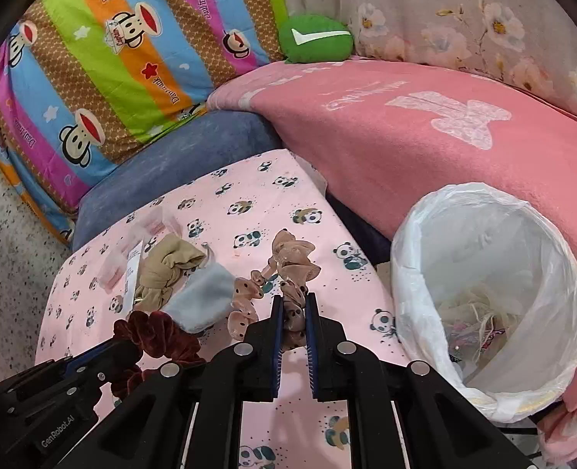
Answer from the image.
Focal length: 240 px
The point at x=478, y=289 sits 284 mm from the camera.
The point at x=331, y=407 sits 140 mm from the camera.
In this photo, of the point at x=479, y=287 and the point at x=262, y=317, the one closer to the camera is the point at x=262, y=317.
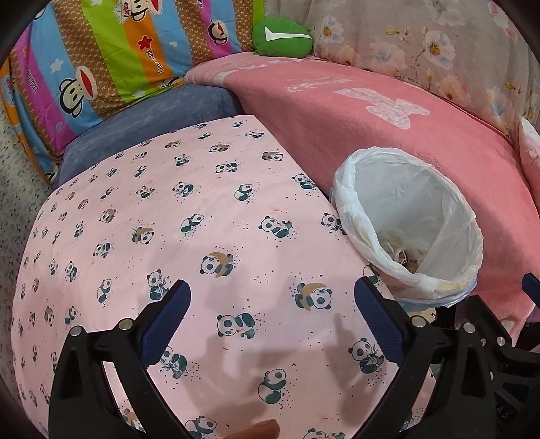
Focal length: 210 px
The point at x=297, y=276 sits 198 mm from the camera.
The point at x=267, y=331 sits 165 mm from the camera.
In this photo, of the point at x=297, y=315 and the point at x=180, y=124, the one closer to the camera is the point at x=297, y=315.
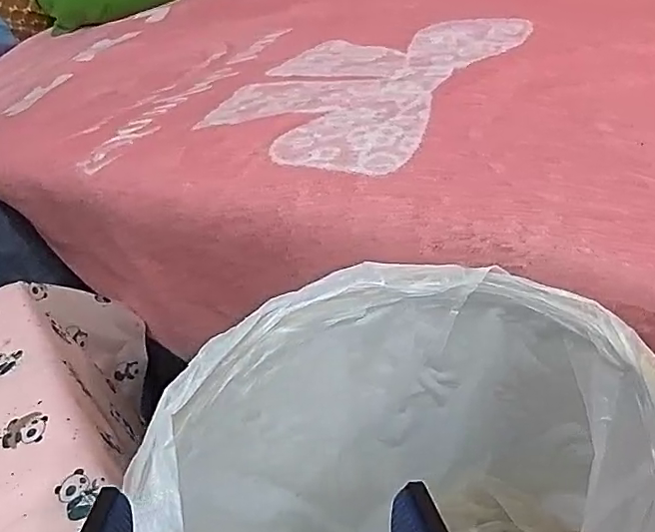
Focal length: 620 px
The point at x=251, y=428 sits 329 mm from the camera.
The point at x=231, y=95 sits 549 mm from the camera.
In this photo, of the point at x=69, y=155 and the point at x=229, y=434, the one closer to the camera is the point at x=229, y=434.
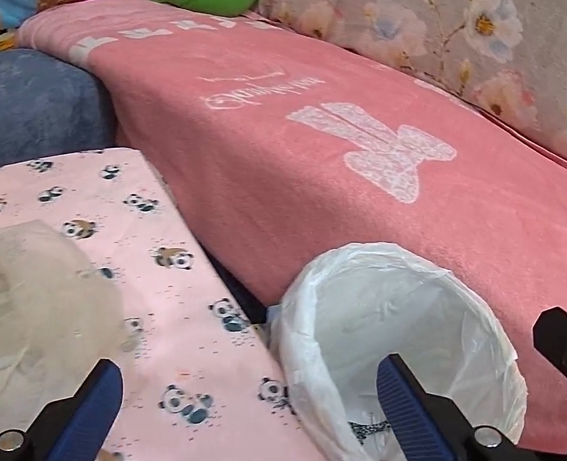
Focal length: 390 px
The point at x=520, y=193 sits 583 mm from the camera.
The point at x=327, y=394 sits 256 mm from the camera.
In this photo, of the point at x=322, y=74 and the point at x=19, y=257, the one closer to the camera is the point at x=19, y=257.
